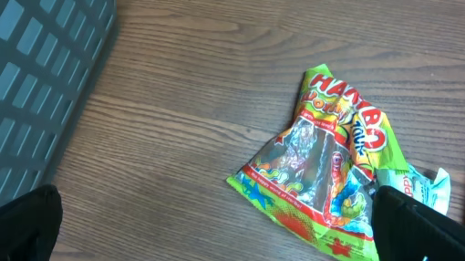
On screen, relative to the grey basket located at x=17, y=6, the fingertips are lower.
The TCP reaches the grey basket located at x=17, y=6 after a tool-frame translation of 13 cm left, 4 cm up and 13 cm forward.
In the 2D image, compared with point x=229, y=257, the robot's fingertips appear higher.
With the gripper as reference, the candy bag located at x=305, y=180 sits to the right.
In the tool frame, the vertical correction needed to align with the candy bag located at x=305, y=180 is 11 cm down.
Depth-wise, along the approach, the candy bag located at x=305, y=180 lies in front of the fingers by 14 cm.
